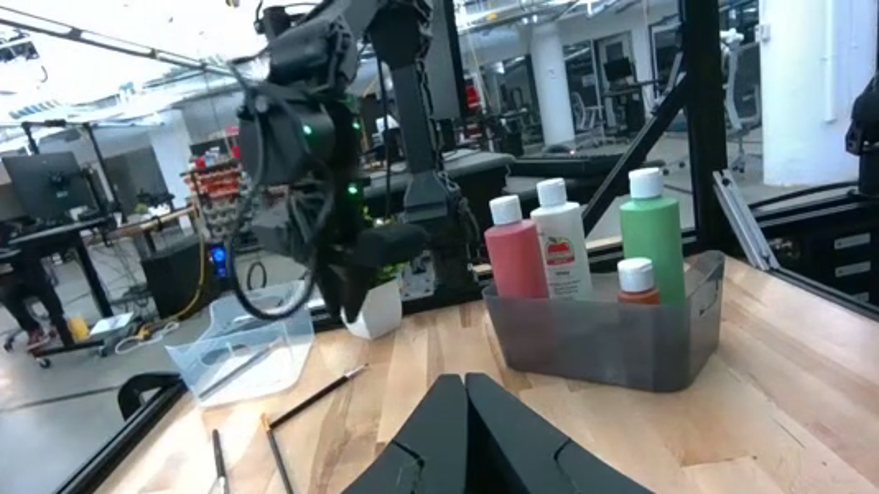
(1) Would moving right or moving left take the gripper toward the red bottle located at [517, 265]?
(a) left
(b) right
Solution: b
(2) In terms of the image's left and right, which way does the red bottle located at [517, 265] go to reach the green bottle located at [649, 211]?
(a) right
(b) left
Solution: a
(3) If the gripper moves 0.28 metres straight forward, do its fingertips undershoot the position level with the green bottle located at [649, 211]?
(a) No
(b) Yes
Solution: b
